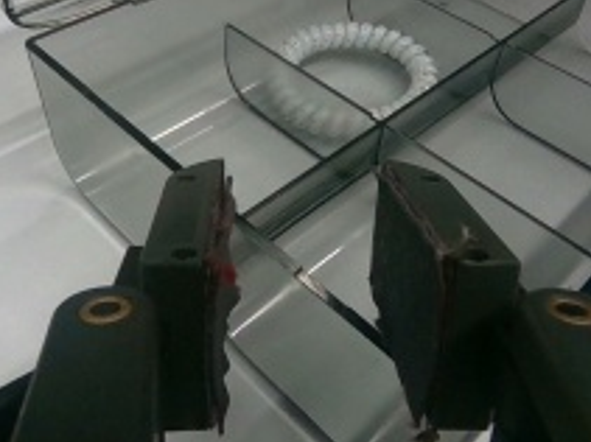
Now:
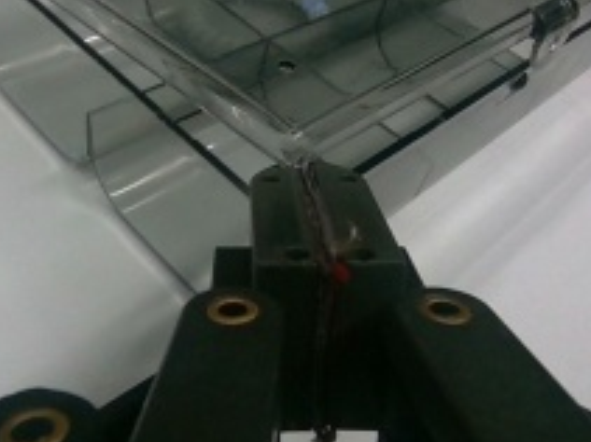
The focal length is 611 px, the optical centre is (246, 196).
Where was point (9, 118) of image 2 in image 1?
[96, 232]
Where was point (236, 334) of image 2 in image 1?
on the gripper
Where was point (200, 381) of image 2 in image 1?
on the gripper
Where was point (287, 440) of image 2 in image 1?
out of view
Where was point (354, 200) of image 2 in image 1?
on the gripper
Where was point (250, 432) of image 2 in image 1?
on the gripper
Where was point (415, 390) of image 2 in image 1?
on the gripper
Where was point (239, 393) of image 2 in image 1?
on the gripper
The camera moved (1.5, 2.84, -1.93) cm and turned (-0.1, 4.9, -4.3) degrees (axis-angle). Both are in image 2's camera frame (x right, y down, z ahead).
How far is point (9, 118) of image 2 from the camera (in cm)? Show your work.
Match in image 1: (96, 232)
Lens distortion: small
With the camera's turn undone = (96, 232) rotated by (0.1, -4.9, 4.3) degrees = (37, 218)
Shift in y = 218 - 118 = 100 px
Pixels from centre = 218 - 196 = 22 px
Depth = (focal length * move down - pixels from centre * move ahead) / shift = (611 * 2.84 - 22 * (-1.93)) / 100 = (1735.24 - (-42.46)) / 100 = 1777.7 / 100 = 17.8 cm
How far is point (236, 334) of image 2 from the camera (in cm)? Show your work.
Match in image 1: it moves with the camera, so can't triangulate
Depth: about 6.8 cm
